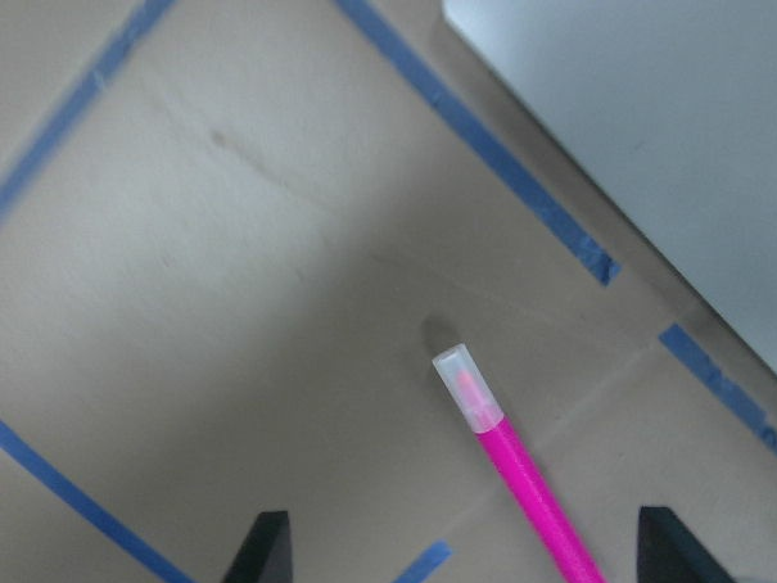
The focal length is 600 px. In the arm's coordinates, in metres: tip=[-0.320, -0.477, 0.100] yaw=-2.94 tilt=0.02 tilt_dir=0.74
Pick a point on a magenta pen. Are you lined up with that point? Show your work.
Magenta pen: at (455, 365)
Going straight down, the gripper lands at: (449, 412)
Offset right in the image: about 0.002 m
Offset up in the image: about 0.022 m
Image right, in the arm's axes = (cos(yaw), sin(yaw)) = (cos(-2.94), sin(-2.94)) = (-0.980, -0.200)
Image up, in the arm's axes = (-sin(yaw), cos(yaw)) = (0.200, -0.980)
Move = offset right * image right + offset up * image up = 0.002 * (-0.980, -0.200) + 0.022 * (0.200, -0.980) = (0.002, -0.022) m
Goal = tip + move = (-0.320, -0.477) + (0.002, -0.022) = (-0.318, -0.499) m
Length of the move = sqrt(0.002^2 + (-0.022)^2) = 0.022 m
Lined up (within 0.02 m)? 0.022 >= 0.02, so no
